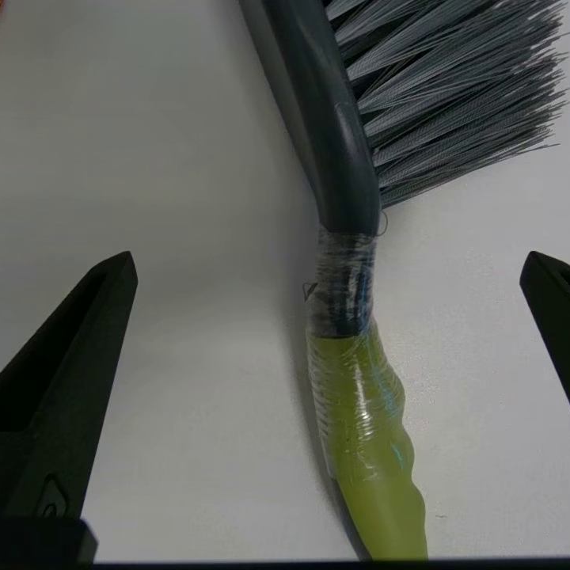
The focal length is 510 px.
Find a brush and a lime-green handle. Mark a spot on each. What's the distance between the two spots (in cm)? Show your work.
Brush: at (414, 81), depth ≈ 13.3 cm
Lime-green handle: at (355, 381), depth ≈ 15.3 cm
Gap in the image plane ≈ 8.3 cm
Depth gap = 15.3 − 13.3 = 2.0 cm
Total distance = √(gap in the image plane² + depth gap²) = √(8.3² + 2.0²) = 8.5 cm
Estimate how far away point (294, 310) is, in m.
0.180
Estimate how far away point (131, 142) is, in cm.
16.7
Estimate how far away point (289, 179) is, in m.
0.174
